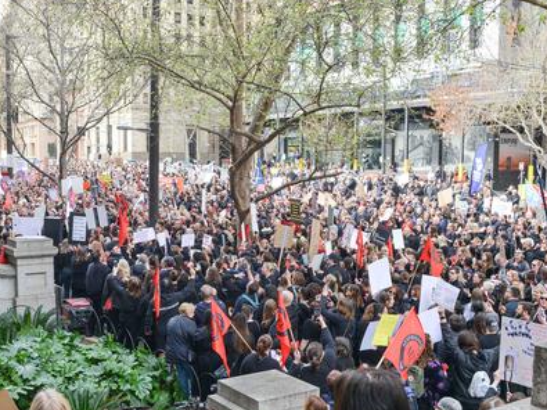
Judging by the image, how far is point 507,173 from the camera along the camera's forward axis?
57030mm

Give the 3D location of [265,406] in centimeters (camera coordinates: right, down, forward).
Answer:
(-7, 165, 564)

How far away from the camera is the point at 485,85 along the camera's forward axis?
43843 mm

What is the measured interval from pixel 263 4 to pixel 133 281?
22.9ft

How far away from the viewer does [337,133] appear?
1549 centimetres

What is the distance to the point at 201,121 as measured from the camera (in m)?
19.2

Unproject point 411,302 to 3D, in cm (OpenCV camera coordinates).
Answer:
(221, 156, 1119)

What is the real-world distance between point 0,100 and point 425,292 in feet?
83.3

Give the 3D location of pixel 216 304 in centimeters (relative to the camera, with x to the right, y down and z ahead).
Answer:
(-68, 118, 808)

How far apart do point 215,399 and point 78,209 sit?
49.2 feet

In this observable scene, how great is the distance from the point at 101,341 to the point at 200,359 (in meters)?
1.70

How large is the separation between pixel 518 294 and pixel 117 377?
20.0 feet

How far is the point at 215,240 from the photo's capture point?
17180mm

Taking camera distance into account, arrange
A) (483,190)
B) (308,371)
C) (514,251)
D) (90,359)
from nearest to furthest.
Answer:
(308,371)
(90,359)
(514,251)
(483,190)

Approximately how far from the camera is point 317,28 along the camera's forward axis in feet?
42.1

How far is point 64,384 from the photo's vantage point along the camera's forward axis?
7.67 metres

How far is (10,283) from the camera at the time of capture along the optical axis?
10711 millimetres

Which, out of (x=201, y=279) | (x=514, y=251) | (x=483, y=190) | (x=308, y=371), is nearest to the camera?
(x=308, y=371)

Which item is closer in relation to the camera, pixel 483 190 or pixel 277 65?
pixel 277 65

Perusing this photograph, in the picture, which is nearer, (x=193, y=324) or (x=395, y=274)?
(x=193, y=324)

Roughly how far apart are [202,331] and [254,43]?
636 cm

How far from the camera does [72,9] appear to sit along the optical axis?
19256mm

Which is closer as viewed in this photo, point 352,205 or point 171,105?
point 171,105
